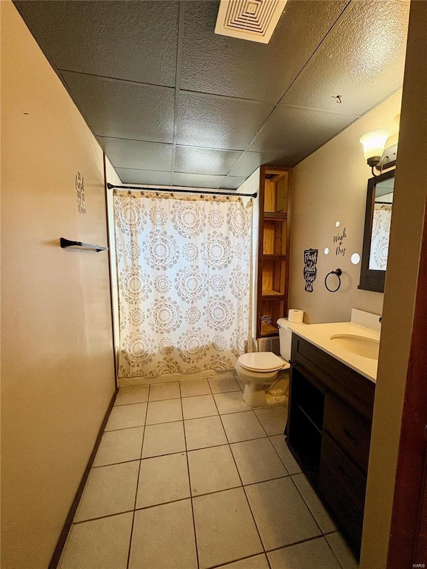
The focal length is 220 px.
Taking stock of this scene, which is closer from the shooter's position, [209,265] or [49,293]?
[49,293]

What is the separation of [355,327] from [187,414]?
5.11 feet

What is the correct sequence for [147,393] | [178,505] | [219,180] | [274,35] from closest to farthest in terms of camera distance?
[274,35] < [178,505] < [147,393] < [219,180]

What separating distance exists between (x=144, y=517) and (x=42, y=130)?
6.53 feet

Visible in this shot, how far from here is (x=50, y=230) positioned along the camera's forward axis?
3.45ft

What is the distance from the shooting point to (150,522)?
3.88 ft

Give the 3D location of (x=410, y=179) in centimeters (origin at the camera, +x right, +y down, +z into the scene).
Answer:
(51, -27, 58)

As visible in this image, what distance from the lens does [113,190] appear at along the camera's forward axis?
87.6 inches

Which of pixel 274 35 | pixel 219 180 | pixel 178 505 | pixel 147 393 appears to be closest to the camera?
pixel 274 35

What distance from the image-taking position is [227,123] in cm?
159

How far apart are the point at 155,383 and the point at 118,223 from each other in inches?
68.5

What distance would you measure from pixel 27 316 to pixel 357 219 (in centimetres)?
198

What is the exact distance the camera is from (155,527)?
116 cm

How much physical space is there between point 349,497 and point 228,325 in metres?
1.62

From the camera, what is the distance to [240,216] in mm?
2410

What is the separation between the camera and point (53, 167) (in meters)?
1.09

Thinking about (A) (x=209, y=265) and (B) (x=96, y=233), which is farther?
(A) (x=209, y=265)

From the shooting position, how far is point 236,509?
1.25 meters

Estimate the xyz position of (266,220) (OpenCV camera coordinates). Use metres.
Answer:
(0.60, -0.72, 2.54)

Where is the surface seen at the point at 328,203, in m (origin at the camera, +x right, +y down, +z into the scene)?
(0.96, -0.67, 1.87)

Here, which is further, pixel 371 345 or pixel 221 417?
pixel 221 417

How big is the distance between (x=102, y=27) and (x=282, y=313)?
2.47 metres

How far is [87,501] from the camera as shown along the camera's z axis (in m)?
1.28
